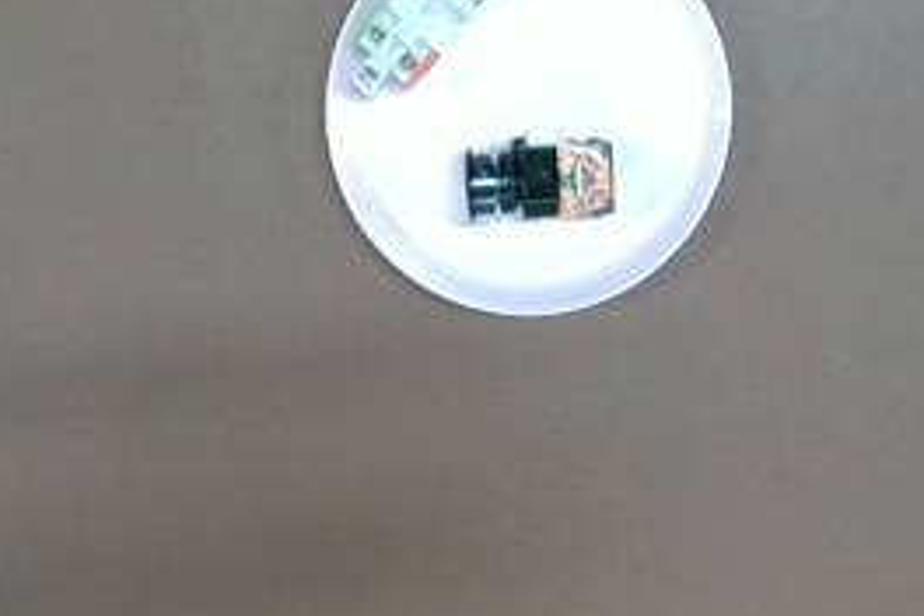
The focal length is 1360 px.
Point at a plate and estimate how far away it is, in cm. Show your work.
Position in the image: (593, 43)
Endpoints: (327, 108), (729, 108)
Span in pixels = 729 - 327 = 402 px
True span ≈ 18.4 cm
Depth = focal length × true span / span in pixels = 1360 × 18.4 / 402 = 62.2 cm
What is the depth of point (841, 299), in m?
0.65
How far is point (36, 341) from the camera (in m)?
0.66
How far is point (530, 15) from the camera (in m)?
0.62
